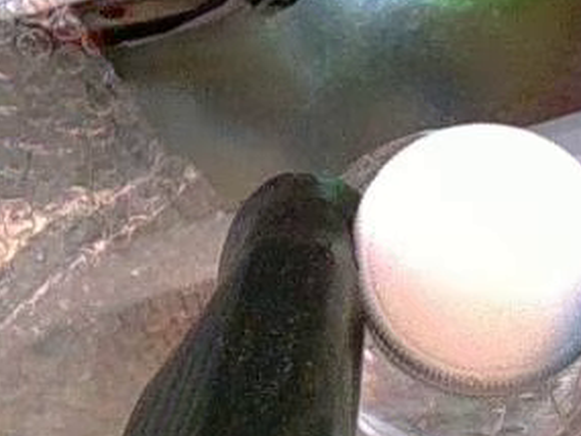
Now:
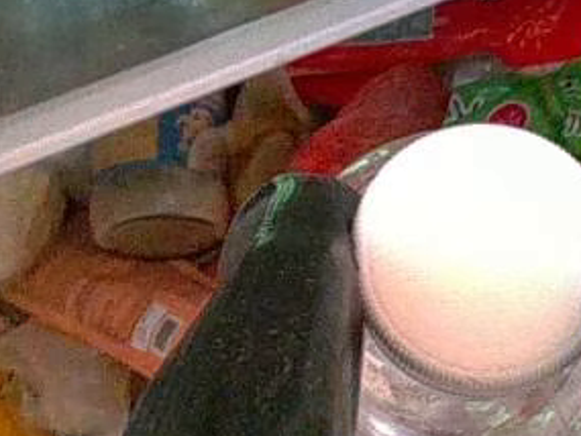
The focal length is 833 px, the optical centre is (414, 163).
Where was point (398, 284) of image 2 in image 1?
moved
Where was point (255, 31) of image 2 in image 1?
[549, 131]
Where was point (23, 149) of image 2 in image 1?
hidden
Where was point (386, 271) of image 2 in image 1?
moved
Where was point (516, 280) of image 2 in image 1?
moved
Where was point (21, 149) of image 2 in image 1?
hidden
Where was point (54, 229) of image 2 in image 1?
hidden
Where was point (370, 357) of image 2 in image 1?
on the gripper
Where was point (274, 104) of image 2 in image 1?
hidden
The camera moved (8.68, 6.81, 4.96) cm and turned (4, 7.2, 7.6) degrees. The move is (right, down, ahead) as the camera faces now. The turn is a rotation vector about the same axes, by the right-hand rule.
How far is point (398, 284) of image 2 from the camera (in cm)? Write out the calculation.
Same point in image 1: it moved, so can't triangulate
Estimated depth ≈ 8.5 cm
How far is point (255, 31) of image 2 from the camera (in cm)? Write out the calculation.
Same point in image 1: (549, 131)
Lens distortion: small
Without the rotation = (549, 131) rotated by (-4, -7.2, -7.6) degrees = (442, 179)
Disparity in x = 442 - 255 = 187 px
Pixels from centre = 442 - 414 = 28 px
Depth = (focal length × move right - pixels from centre × move ahead) / disparity = (833 × 8.68 - 28 × 4.96) / 187 = (7230.44 - 138.88) / 187 = 7091.56 / 187 = 37.9 cm
